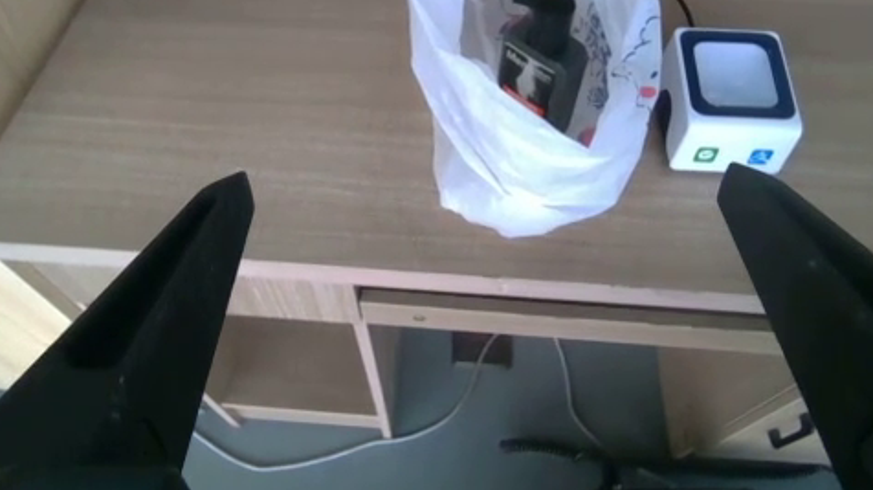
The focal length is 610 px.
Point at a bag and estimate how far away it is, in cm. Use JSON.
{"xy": [529, 149], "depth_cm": 35.3}
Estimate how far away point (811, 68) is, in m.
0.564
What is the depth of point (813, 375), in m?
0.096
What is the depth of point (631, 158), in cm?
39.4
